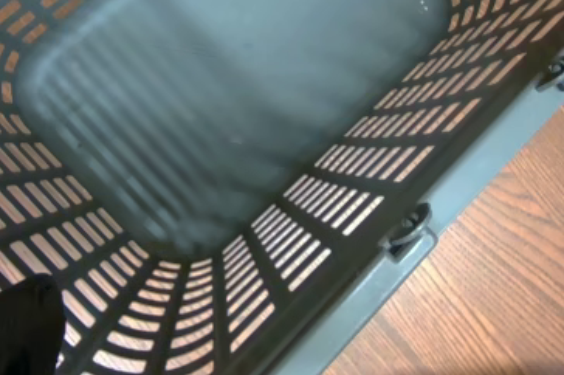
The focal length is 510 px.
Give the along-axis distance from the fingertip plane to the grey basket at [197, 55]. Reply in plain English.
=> Only counting the approach direction, the grey basket at [197, 55] is forward of the fingertip plane by 14.1 in.
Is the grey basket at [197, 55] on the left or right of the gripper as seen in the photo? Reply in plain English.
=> For alignment with the grey basket at [197, 55], the direction of travel is left.
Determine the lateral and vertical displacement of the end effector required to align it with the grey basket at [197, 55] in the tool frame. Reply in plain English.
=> To center the grey basket at [197, 55] on the tool axis, the gripper moves 4.2 in left and 2.7 in down.
